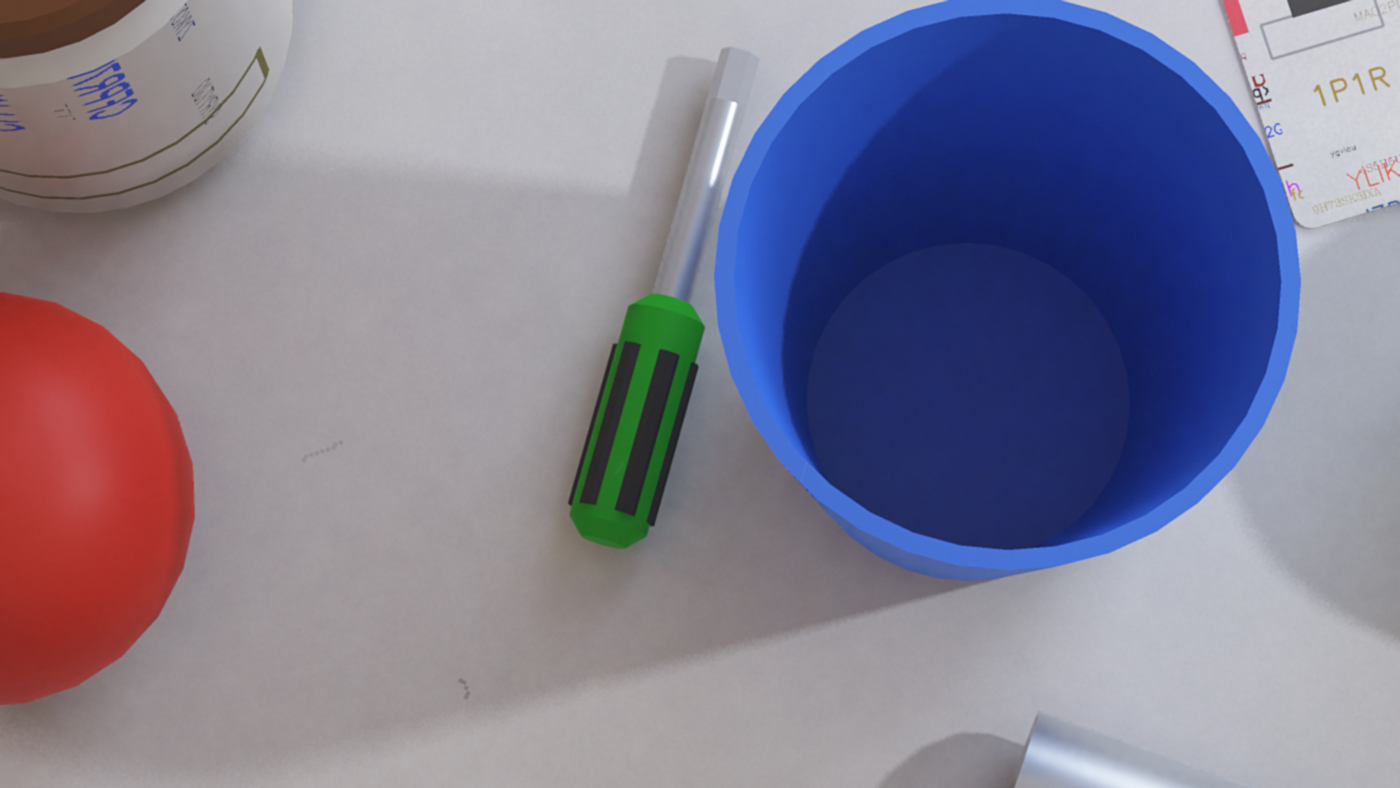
measured depth of the surface at (702, 308) (centimetres)	81.4
depth at the cup at (1006, 285) (centimetres)	81.0
the screwdriver at (659, 341) distance from viewpoint (centimetres)	79.8
the screwdriver at (659, 341) to the cup at (1006, 285) dist (centimetres)	6.3
range to the surface at (506, 660) (centimetres)	80.3
the surface at (512, 783) distance from viewpoint (centimetres)	79.9
